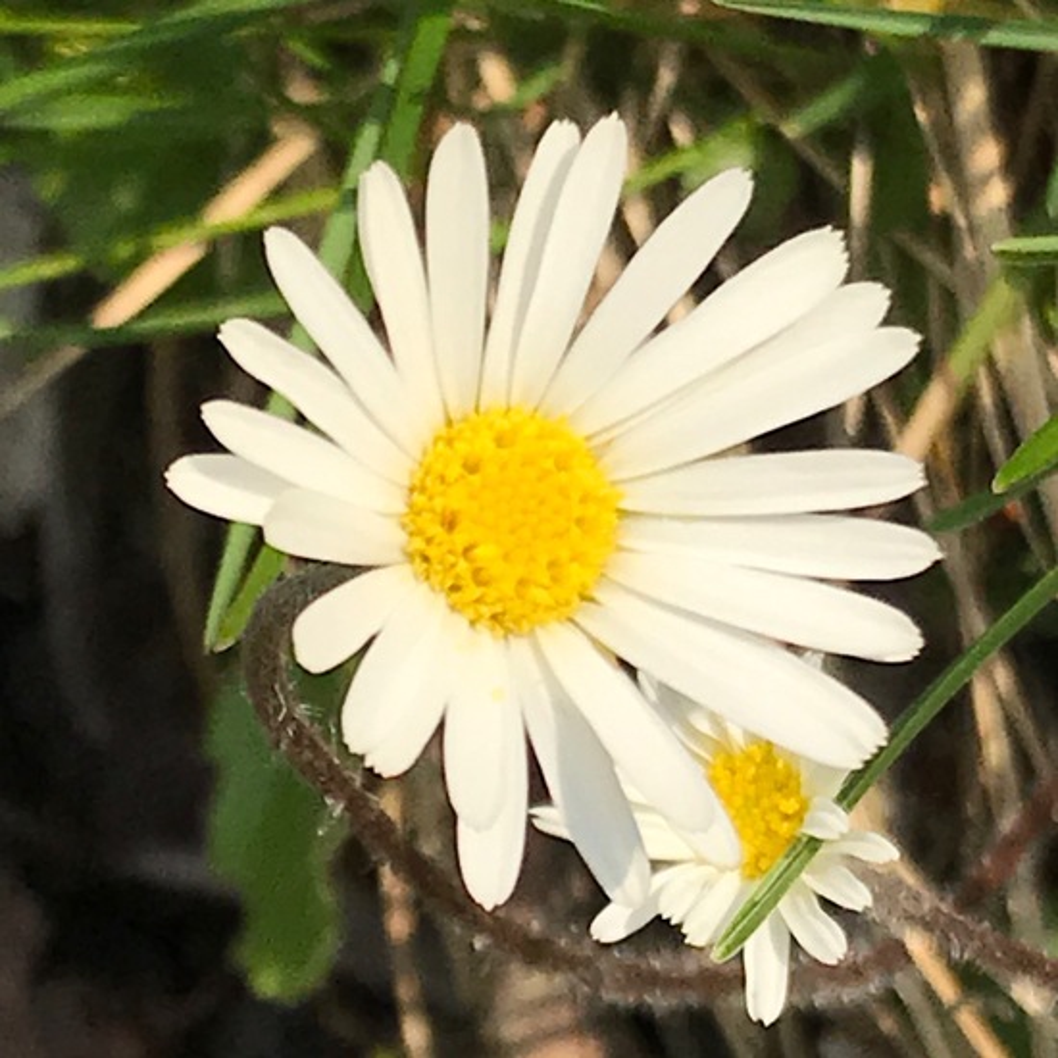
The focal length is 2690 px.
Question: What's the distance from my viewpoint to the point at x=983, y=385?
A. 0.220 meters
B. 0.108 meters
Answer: B

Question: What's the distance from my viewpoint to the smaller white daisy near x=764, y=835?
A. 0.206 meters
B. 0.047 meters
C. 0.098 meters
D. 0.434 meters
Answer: C

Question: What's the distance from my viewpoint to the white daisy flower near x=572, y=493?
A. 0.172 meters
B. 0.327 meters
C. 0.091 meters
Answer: C

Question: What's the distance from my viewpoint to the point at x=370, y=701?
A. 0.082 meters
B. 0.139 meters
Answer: A

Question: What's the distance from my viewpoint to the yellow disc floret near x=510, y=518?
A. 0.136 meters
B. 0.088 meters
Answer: B

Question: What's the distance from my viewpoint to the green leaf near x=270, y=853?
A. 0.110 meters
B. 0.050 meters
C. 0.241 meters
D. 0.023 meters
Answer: A

